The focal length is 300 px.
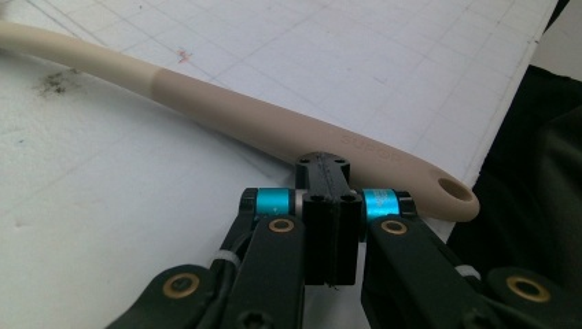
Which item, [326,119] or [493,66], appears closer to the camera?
[326,119]

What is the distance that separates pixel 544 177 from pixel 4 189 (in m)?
0.303

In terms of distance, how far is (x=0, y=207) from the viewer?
0.099m

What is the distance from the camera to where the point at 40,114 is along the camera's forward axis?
122 mm

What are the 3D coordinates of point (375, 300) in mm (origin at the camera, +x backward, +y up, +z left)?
(-68, -31, -19)

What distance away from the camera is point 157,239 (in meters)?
0.099

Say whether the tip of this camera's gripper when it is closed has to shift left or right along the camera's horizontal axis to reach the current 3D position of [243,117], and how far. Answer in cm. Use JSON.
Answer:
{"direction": "left", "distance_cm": 2.5}

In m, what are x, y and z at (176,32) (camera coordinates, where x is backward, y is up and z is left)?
(-0.163, 0.073, 0.063)

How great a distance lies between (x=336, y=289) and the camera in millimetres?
89

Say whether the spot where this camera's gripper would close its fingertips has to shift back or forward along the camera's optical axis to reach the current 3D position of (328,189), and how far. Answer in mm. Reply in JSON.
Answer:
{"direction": "back", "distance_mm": 37}

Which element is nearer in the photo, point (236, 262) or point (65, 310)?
point (236, 262)

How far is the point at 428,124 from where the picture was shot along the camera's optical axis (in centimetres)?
14.4

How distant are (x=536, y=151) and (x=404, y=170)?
0.205 metres

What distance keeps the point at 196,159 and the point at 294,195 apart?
0.181 feet

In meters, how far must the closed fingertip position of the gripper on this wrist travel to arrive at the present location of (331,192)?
0.037

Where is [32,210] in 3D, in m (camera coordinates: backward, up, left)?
(-0.100, -0.015, 0.087)

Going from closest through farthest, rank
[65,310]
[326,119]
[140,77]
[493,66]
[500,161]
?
[65,310] → [140,77] → [326,119] → [493,66] → [500,161]

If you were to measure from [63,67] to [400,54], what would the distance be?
0.175 meters

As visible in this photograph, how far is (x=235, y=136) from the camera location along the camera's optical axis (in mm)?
103

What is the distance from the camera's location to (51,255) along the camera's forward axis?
9.2 cm

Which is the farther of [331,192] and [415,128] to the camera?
[415,128]

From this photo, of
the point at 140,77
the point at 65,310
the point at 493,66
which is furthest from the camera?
the point at 493,66

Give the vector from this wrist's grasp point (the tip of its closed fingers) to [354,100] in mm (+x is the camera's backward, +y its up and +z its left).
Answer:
(-34, 39, -22)

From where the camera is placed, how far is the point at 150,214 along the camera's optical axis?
0.339 ft

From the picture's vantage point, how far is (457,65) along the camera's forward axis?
174mm

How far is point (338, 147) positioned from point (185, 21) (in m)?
0.129

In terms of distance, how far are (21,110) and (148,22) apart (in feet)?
0.257
